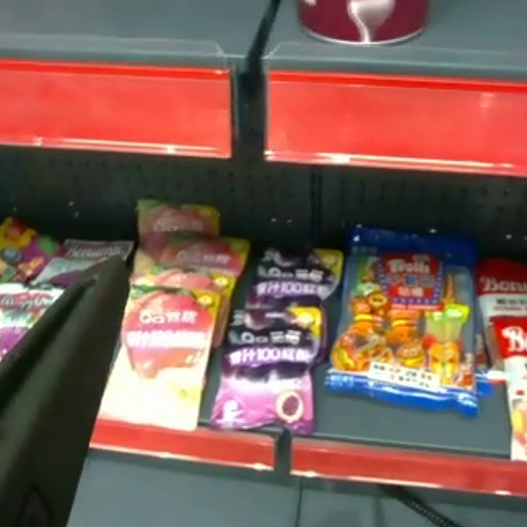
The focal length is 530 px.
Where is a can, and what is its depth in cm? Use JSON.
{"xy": [332, 25], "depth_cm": 24.3}
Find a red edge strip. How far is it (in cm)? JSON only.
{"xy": [226, 448], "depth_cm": 56.2}
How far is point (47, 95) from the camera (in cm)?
25.4
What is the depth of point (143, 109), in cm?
25.0
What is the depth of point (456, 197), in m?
0.642
